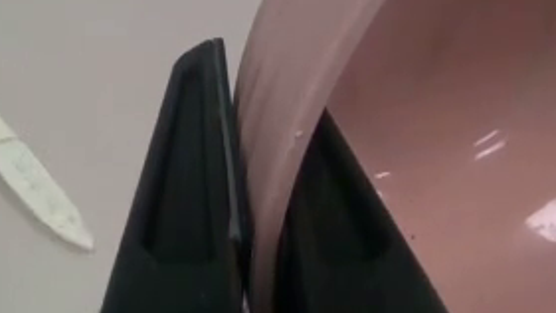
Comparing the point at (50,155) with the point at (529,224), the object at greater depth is the point at (50,155).
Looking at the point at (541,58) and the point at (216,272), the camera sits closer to the point at (216,272).
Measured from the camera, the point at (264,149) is 8.2 centimeters away.
